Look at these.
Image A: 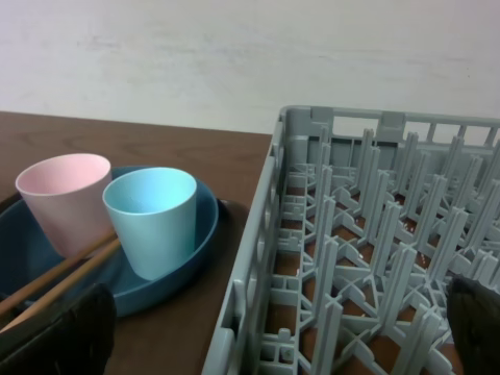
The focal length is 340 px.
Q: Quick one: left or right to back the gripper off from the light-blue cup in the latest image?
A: right
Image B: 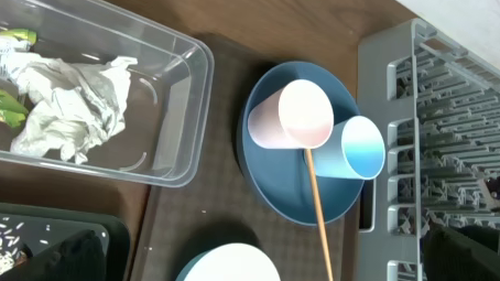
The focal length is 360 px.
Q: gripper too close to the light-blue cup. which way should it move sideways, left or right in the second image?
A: left
